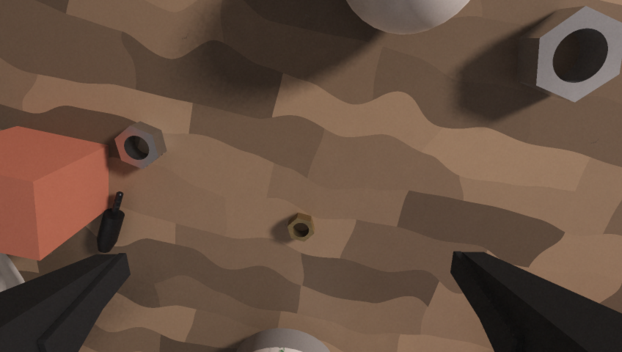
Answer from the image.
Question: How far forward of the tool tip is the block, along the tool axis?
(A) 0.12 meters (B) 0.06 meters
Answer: (B)

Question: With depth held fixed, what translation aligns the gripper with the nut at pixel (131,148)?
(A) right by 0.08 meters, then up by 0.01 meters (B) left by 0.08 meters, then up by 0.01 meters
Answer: (B)

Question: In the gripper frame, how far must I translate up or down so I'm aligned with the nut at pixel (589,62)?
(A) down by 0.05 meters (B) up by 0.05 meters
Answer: (B)

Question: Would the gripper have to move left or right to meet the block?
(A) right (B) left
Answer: (B)

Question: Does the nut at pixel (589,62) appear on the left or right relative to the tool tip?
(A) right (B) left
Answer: (A)

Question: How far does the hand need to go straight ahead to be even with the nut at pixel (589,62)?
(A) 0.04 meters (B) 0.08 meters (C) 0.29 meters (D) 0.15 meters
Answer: (B)

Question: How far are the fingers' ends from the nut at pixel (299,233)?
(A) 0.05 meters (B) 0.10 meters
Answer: (B)

